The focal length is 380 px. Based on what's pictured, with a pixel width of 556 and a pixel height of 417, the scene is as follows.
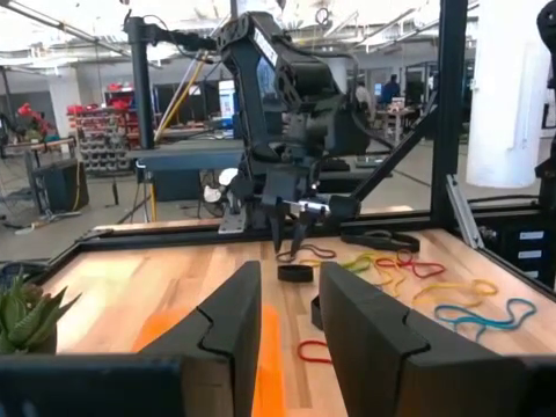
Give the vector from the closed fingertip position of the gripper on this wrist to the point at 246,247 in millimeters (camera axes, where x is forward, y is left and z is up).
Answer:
(586, 64, -52)

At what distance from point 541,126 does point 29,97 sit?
5.243 metres

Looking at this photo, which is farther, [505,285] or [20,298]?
[505,285]

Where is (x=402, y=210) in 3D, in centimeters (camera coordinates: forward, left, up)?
(86.0, -27.9, -0.4)

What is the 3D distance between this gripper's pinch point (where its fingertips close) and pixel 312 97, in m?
0.419

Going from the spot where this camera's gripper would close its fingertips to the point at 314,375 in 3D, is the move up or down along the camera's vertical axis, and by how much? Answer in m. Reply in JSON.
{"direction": "down", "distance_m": 0.126}

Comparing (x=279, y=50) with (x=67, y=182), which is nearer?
(x=279, y=50)

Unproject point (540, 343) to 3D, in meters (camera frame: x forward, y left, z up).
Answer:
(0.405, -0.275, -0.142)

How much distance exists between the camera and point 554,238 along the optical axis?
30.03 inches

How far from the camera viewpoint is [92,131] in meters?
4.058

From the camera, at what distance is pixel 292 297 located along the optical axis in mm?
507

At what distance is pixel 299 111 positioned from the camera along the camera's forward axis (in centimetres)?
50.7

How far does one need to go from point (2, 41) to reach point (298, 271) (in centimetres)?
486.7

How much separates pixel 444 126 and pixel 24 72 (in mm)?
4848

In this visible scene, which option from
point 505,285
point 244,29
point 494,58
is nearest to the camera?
point 505,285

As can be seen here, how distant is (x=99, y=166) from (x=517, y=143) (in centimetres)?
422.7

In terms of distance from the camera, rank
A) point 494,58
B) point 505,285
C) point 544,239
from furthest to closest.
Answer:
1. point 494,58
2. point 544,239
3. point 505,285

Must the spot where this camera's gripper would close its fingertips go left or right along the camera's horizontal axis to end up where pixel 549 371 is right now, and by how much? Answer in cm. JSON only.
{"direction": "right", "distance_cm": 2.2}

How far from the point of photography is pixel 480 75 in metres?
3.377

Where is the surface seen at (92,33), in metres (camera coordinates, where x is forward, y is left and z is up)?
(4.101, 2.097, 1.979)

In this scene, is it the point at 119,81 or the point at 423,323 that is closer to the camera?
the point at 423,323

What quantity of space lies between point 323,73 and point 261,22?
177 mm

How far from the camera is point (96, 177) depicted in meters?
4.316

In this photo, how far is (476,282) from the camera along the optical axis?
0.540 meters

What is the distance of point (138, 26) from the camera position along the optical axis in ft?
3.289

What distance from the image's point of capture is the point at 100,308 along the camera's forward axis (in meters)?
0.521

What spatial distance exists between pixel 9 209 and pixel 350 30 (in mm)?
4051
